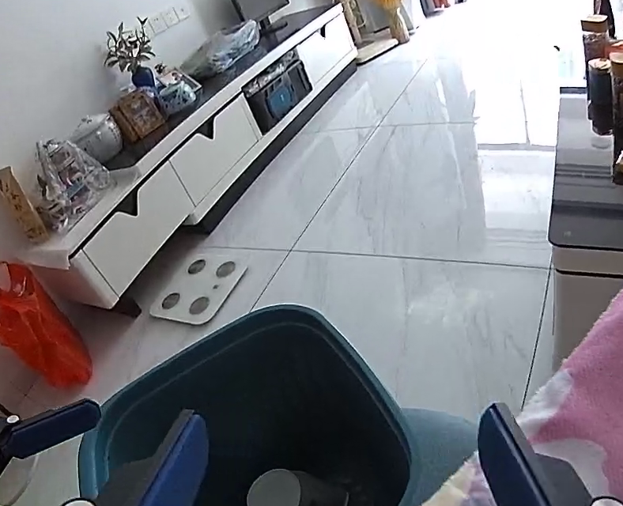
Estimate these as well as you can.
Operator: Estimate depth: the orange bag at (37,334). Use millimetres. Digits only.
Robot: 1280
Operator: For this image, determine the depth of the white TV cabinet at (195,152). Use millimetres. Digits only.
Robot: 1744
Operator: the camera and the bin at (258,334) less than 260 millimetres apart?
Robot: No
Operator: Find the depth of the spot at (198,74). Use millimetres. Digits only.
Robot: 2060
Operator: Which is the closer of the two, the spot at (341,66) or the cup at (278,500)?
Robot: cup at (278,500)
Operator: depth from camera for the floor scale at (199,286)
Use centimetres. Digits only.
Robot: 158.6
